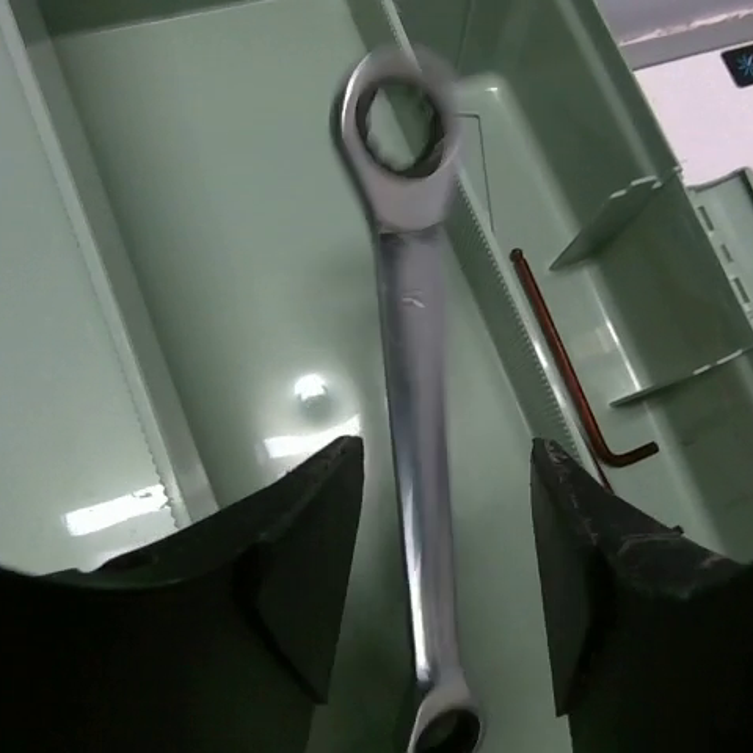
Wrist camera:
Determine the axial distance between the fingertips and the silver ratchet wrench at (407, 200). 3.8 centimetres
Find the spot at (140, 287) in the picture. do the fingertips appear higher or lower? lower
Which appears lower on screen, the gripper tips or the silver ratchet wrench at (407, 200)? the gripper tips
